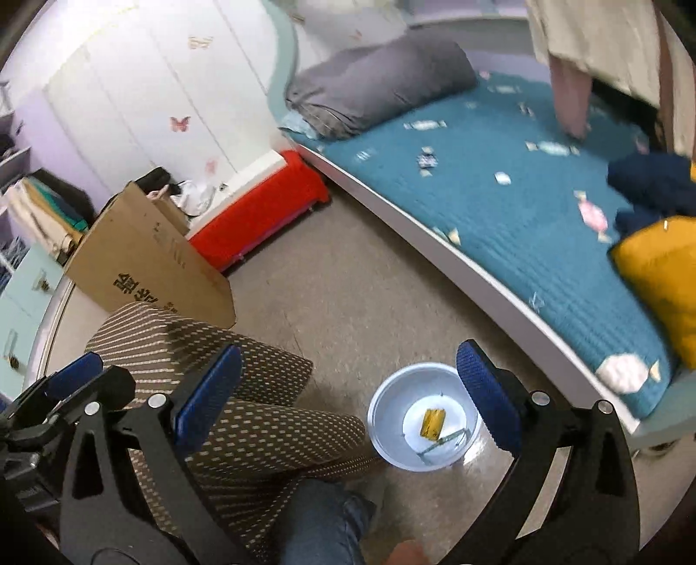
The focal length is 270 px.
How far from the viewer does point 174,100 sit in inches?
41.00

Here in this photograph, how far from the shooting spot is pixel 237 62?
3.550 feet

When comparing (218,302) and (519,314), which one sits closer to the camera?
(519,314)

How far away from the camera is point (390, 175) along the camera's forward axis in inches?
29.74

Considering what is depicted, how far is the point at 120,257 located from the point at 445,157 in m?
1.238

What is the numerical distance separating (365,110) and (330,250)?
67.2cm

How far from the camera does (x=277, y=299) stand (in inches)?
48.47

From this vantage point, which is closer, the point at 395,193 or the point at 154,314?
the point at 154,314

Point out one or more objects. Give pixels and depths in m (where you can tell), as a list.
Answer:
- pink wrapper (592, 216)
- bed (522, 243): 0.441 m
- yellow wrapper (430, 423): 0.640 m

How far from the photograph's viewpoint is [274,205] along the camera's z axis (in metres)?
1.370

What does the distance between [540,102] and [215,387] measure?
4.319 ft

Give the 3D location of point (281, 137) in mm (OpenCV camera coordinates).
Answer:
(-424, -820, 1493)

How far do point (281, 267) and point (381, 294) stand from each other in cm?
58.5

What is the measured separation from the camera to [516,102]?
0.803 m

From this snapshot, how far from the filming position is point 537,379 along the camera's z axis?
611 millimetres

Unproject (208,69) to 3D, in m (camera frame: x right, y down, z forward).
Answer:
(-0.789, -1.115, 1.029)

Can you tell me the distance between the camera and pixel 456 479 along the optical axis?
0.536 meters

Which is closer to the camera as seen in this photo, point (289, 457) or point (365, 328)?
point (289, 457)
